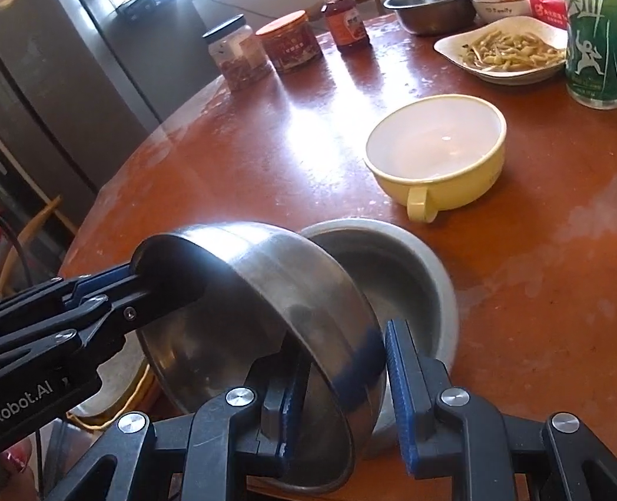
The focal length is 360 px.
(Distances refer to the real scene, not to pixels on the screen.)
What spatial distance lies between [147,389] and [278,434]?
21.4 cm

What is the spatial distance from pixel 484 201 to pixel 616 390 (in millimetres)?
167

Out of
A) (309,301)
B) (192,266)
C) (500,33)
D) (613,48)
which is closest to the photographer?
(309,301)

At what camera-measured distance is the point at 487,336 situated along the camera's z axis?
0.618 feet

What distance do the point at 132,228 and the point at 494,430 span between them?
0.52 metres

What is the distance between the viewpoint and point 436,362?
94 mm

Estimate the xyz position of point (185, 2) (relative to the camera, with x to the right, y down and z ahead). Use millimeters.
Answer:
(-543, -1007, 1186)

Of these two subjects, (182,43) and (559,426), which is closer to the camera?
(559,426)

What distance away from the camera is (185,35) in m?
1.20

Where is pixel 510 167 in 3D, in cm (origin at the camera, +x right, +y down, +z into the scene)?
(16.2, -6.7, 25.6)

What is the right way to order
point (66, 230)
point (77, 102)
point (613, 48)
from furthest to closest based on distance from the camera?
point (66, 230) > point (77, 102) > point (613, 48)

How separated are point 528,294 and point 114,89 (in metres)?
1.16

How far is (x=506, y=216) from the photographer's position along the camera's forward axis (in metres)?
0.23

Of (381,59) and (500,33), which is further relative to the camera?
(381,59)

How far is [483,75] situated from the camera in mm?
307

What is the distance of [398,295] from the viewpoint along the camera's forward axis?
202mm

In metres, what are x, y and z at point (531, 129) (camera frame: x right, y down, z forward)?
(0.200, -0.109, 0.271)

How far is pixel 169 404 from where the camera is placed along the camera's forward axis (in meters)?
0.26

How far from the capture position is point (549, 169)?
9.30 inches

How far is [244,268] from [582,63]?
1.104 ft

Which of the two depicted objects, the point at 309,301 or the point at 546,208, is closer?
the point at 309,301

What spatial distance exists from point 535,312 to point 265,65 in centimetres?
67.3

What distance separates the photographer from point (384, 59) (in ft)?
1.63
